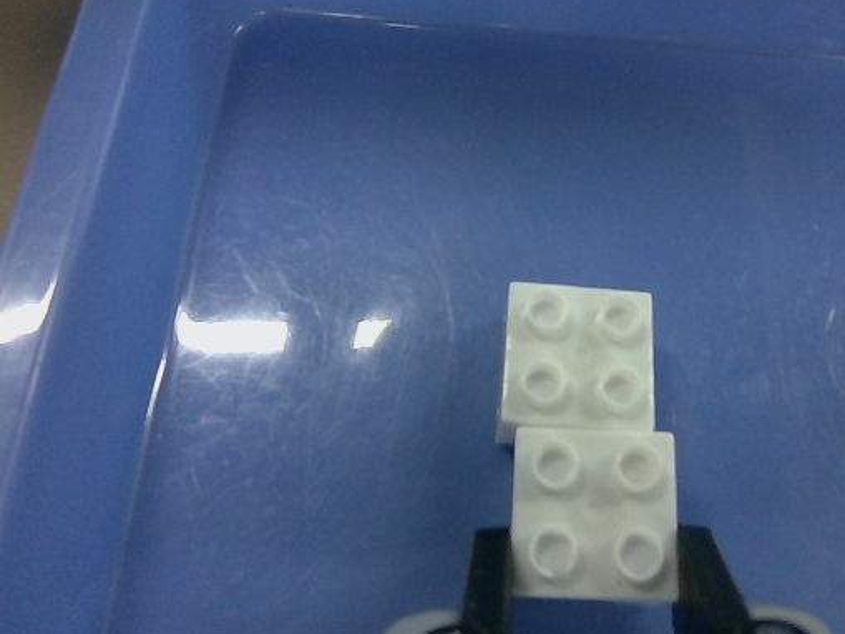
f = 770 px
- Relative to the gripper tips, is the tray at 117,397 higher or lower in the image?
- higher
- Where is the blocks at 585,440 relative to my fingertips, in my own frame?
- 0.1 cm to the left, 2.9 cm up and 0.1 cm forward
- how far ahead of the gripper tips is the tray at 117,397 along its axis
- 0.7 cm
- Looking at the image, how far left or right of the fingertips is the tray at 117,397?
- 10.0 cm to the left
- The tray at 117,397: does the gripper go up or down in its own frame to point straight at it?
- up
